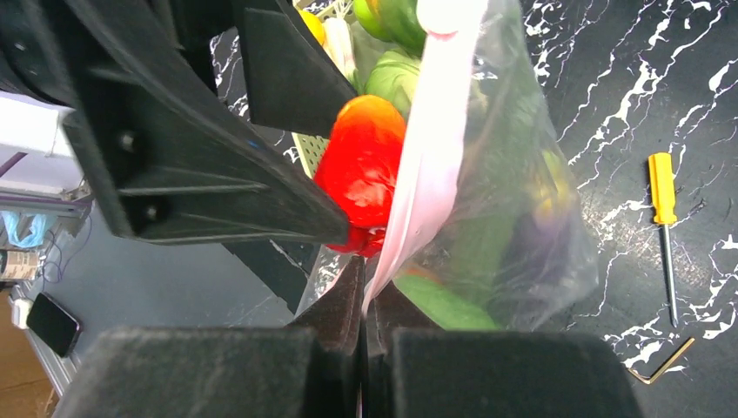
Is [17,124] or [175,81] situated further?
[17,124]

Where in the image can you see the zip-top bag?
(513, 201)

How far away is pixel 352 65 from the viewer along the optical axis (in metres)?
0.442

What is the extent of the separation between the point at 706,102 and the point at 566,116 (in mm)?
120

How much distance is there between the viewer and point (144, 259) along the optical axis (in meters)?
0.657

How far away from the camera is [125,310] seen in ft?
2.173

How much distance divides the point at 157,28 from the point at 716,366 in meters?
0.476

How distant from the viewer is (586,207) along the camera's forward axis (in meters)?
0.392

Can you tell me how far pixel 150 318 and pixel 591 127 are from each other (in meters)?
0.707

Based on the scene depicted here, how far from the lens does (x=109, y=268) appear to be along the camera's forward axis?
69.5 cm

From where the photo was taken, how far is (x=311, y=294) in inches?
20.03

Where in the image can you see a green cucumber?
(440,306)

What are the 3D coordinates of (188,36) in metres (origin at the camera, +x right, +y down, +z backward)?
(-0.074, -0.072, -0.153)

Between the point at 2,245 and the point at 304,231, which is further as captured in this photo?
the point at 2,245

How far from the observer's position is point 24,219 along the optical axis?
0.734 m

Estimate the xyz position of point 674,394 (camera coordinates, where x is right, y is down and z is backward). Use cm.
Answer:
(28.2, 16.8, -34.4)

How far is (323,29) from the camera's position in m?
0.484

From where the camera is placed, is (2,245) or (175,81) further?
(2,245)

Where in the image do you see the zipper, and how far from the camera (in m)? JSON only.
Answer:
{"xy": [428, 149], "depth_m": 0.106}
